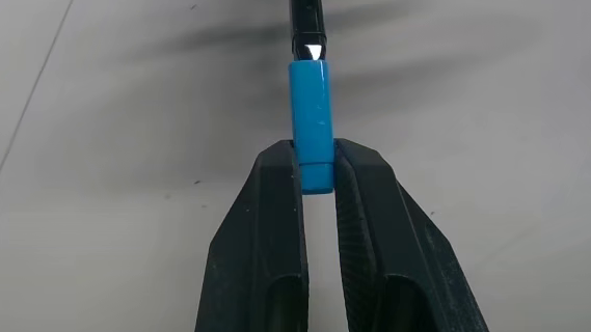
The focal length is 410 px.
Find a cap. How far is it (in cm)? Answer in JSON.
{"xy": [311, 120], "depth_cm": 10.0}
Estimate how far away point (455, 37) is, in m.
0.177
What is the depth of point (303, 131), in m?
0.100
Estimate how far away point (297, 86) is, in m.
0.104
